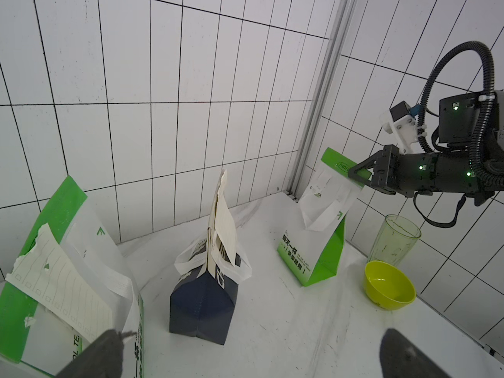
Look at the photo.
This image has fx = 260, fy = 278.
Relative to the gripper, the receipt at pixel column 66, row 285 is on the left.
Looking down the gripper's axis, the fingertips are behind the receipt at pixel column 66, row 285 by 12.7 cm.
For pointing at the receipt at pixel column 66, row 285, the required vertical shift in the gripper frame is down.
